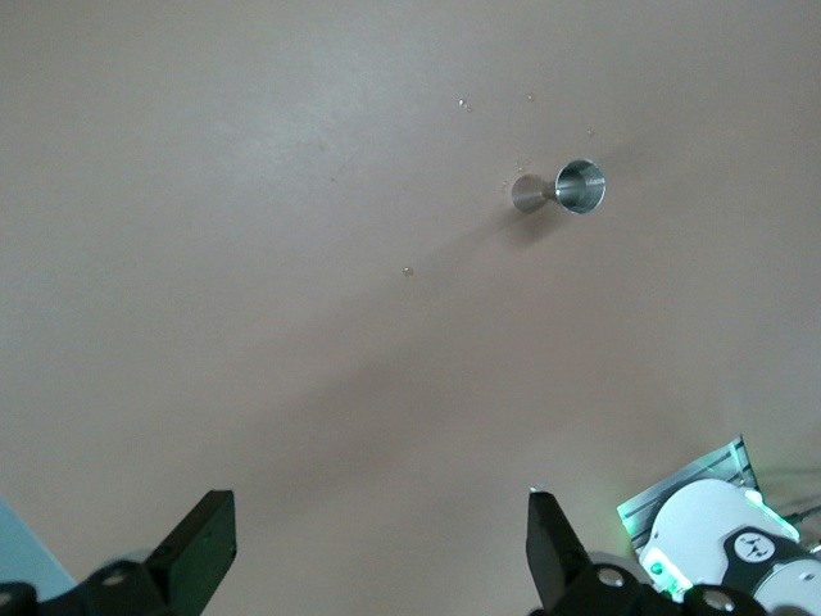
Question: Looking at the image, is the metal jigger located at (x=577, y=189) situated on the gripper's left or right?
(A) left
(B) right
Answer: (B)

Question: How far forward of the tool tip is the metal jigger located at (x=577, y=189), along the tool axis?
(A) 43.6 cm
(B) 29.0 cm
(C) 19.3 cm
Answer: (B)

